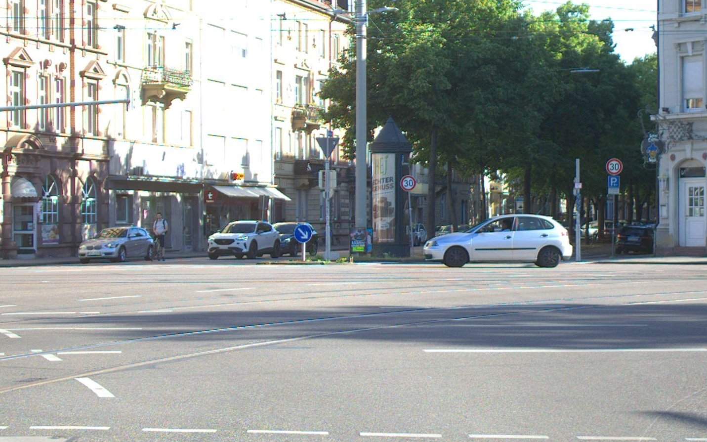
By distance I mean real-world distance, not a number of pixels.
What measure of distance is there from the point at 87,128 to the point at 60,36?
4282mm

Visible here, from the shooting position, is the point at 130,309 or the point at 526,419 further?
the point at 130,309

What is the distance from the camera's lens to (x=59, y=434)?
1064 cm

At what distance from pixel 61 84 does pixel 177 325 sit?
174 feet

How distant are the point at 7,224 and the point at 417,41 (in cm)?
1783

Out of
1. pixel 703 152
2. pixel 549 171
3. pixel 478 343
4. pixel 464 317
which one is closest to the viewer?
pixel 478 343

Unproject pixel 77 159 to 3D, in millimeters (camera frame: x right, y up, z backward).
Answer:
(-11834, 2605, -72666)

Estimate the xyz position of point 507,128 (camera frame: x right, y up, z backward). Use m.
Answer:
(6.76, 4.05, -74.36)

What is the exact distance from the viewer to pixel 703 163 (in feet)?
194

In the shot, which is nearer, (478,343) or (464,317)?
(478,343)

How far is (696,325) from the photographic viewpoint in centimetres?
2067

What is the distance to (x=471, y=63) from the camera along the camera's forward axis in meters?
69.1

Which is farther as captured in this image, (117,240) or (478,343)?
(117,240)

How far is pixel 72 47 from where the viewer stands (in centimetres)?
7215

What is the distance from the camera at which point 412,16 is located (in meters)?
70.0

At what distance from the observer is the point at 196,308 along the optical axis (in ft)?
77.3

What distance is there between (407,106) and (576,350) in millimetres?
55325

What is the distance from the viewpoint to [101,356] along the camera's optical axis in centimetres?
1606

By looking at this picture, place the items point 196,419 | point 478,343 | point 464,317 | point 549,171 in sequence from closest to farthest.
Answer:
1. point 196,419
2. point 478,343
3. point 464,317
4. point 549,171

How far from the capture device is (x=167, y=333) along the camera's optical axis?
18.8m

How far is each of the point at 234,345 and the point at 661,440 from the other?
723 centimetres

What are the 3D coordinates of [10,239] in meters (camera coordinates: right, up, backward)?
(-13.62, -0.71, -67.17)

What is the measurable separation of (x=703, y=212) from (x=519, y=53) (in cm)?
1265
